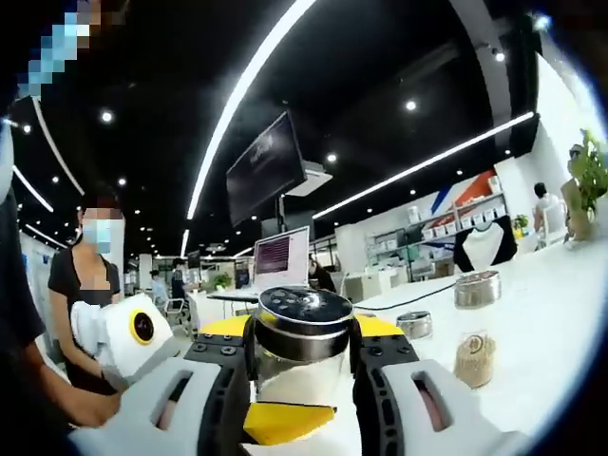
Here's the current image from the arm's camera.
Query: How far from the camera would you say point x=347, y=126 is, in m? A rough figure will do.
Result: 2.9 m
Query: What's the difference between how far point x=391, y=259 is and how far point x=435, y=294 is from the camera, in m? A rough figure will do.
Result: 4.4 m
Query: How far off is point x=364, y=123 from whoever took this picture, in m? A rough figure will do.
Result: 2.8 m
